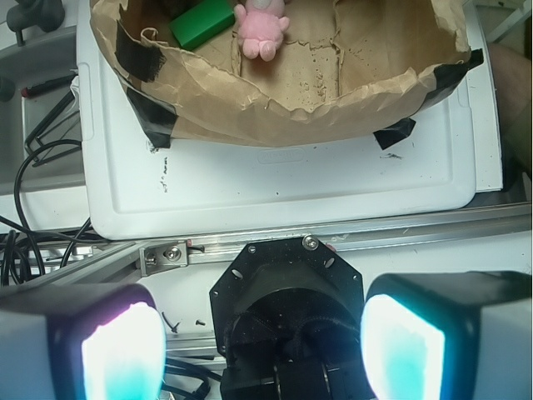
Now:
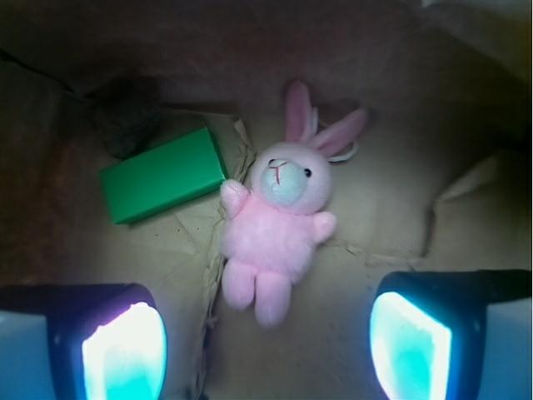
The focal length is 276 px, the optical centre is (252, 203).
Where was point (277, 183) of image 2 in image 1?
out of view
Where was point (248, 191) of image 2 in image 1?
[245, 9]
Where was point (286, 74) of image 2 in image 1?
out of view
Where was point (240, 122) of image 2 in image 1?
out of view
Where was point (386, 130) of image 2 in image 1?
out of view
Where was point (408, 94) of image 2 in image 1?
out of view
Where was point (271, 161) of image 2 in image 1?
out of view
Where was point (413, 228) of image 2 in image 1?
[329, 26]
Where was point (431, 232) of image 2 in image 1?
[337, 25]
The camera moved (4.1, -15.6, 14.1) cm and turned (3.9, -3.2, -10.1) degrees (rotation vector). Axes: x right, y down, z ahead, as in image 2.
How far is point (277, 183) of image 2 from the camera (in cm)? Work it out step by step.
Same point in image 1: out of view, so can't triangulate
Depth by eye ≈ 10.7 cm
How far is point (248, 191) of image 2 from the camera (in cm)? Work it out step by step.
Same point in image 1: (245, 9)
Lens distortion: too large to triangulate
Depth by eye ≈ 12.3 cm
